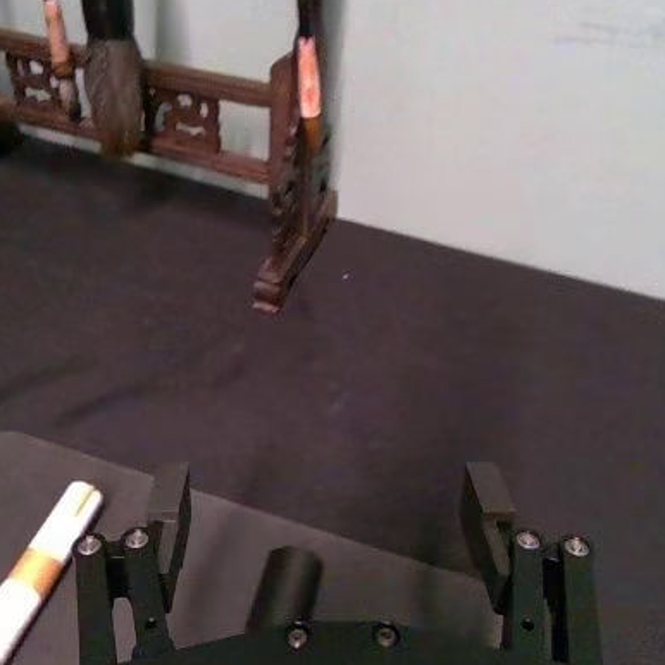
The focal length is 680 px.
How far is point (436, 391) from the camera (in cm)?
32.5
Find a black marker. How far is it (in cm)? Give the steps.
Location: (288, 588)
Edge pixels: (259, 585), (315, 601)
Apparent size = sqrt((315 - 259)^2 + (601 - 585)^2) = 58 px
Actual size: about 2.0 cm
Depth = focal length * actual size / apparent size = 680 * 2.0 / 58 = 23.4 cm
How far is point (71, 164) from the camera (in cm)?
47.9
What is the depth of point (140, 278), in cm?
38.7
